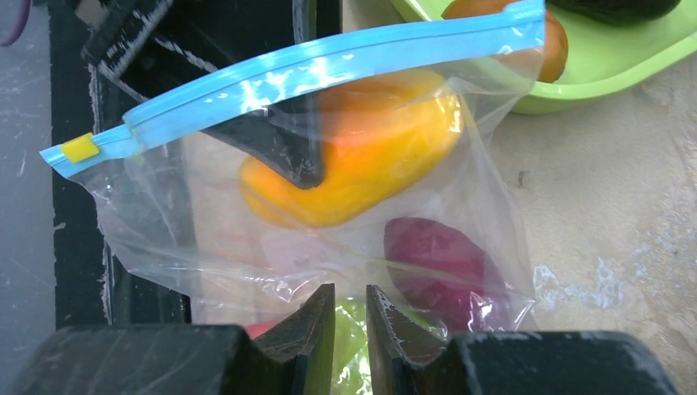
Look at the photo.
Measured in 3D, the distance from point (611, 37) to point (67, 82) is 46.4cm.
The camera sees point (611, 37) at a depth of 25.6cm.
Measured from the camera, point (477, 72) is 14.5cm away.
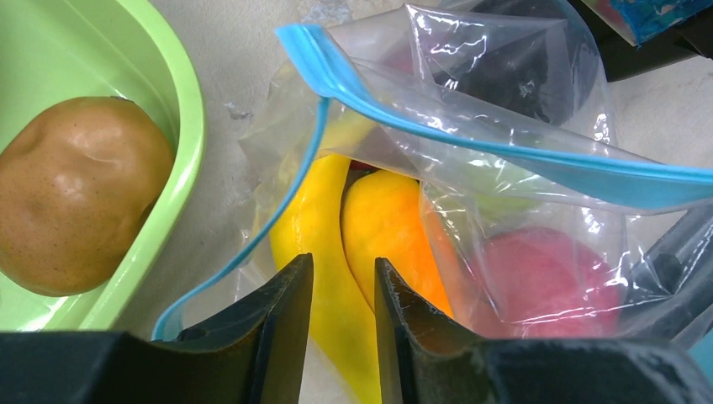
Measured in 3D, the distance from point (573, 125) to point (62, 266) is 23.7cm.
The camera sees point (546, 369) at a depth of 3.2cm.
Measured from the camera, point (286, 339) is 9.4cm away.
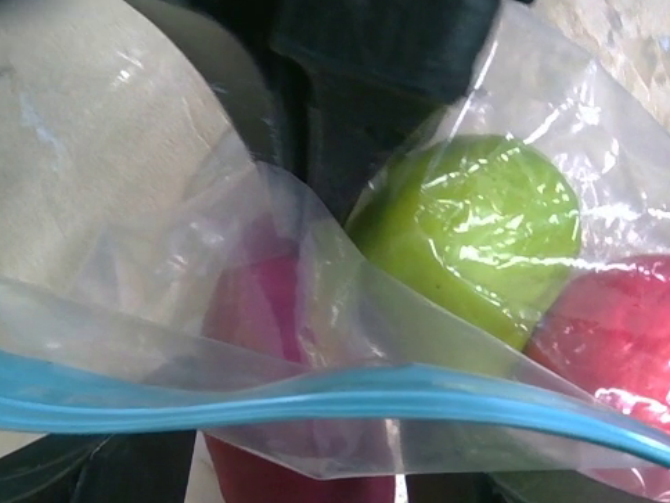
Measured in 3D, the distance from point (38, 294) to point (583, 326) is 16.3cm.
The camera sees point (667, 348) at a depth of 15.7cm.
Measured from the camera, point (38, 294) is 18.5cm away.
